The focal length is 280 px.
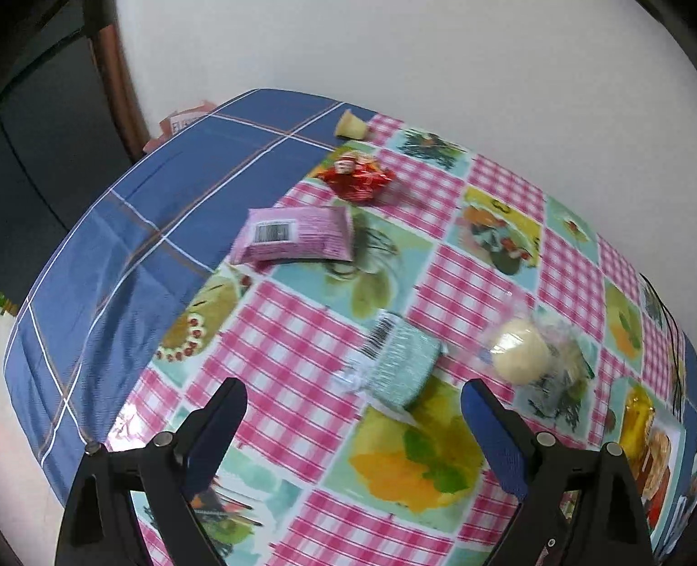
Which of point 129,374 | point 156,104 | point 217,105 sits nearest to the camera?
point 129,374

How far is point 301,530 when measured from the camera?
139mm

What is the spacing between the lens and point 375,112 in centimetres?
40.5

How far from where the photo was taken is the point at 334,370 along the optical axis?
0.206 m

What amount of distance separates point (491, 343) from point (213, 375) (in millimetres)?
240

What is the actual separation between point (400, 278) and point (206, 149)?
13.11 inches

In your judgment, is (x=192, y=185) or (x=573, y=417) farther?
(x=192, y=185)

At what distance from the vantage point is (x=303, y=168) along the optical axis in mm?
320

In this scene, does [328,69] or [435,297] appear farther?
[328,69]

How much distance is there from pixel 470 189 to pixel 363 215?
157 mm

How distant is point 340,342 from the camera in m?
0.217

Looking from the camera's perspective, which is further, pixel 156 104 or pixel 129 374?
pixel 156 104

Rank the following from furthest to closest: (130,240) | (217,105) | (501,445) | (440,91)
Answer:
(217,105), (440,91), (130,240), (501,445)

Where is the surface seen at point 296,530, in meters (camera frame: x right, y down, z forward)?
(-0.039, 0.176, 0.138)

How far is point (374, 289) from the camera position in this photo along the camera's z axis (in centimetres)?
24.4

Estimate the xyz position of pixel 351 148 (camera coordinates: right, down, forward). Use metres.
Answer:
(0.003, -0.183, 0.349)

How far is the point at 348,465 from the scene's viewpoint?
16.9cm

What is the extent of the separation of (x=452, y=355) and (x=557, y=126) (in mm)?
370

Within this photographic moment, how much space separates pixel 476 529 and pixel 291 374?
0.670ft

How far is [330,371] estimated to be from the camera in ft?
0.672

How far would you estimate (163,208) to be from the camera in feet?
0.906

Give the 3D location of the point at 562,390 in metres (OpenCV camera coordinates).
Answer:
(0.203, 0.098, 0.192)

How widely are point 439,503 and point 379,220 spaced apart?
26.6cm
